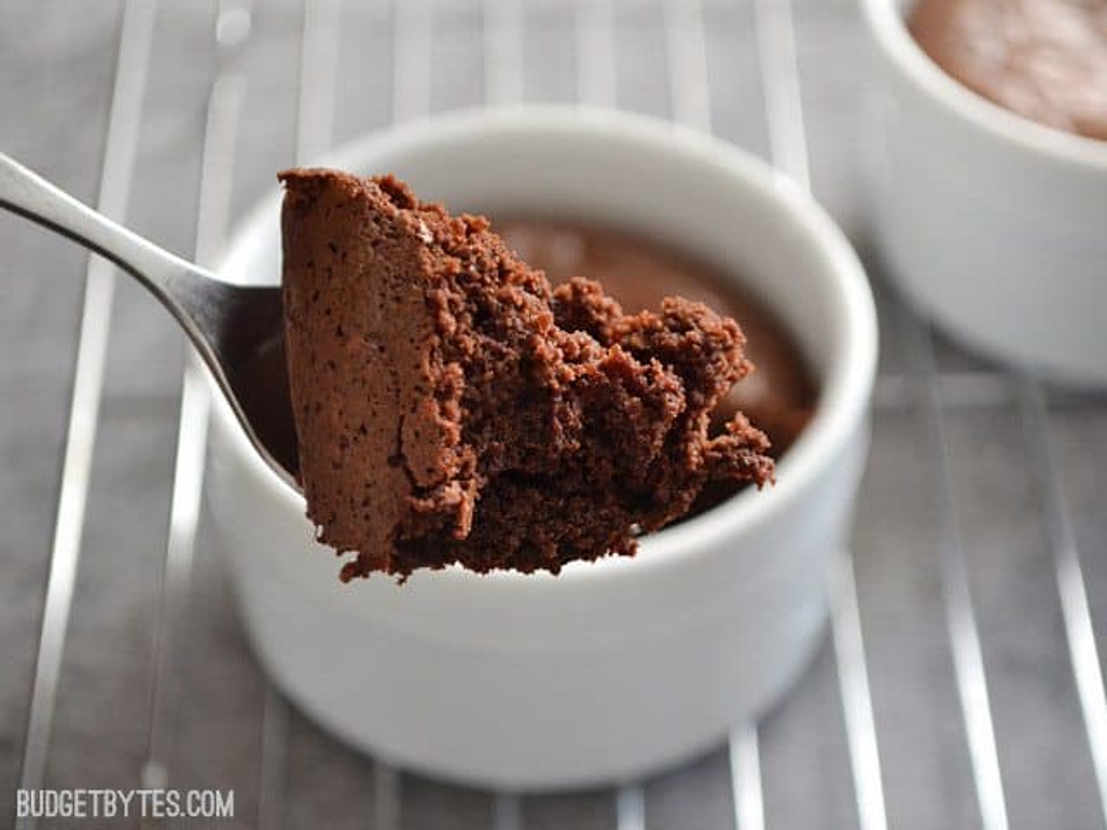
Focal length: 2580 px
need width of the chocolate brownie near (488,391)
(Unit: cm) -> I'd say 3.6 cm.
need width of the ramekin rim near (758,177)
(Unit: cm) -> I'd say 8.4 cm.
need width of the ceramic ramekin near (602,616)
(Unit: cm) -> I'd say 9.0 cm.
